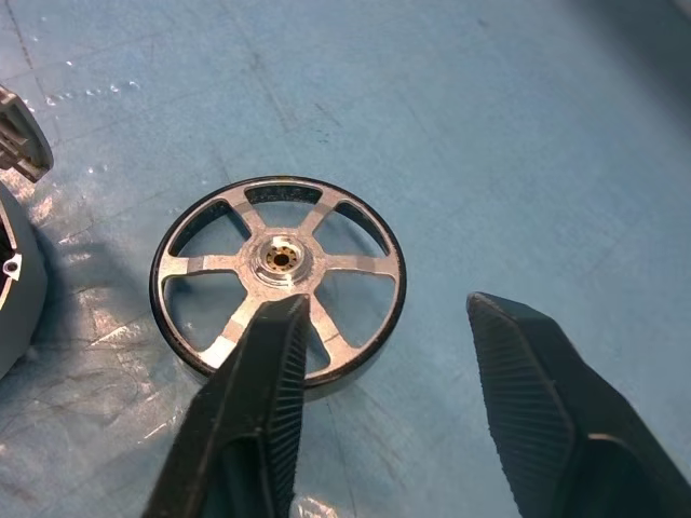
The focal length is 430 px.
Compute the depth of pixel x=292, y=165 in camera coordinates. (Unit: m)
about 0.205 meters
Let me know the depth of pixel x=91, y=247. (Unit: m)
about 0.163 meters
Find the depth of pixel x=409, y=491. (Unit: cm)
about 16.9 centimeters
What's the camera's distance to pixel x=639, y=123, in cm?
about 31.7 centimeters
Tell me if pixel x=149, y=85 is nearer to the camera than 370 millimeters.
yes
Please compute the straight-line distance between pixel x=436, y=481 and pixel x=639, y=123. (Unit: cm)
about 30.4 centimeters
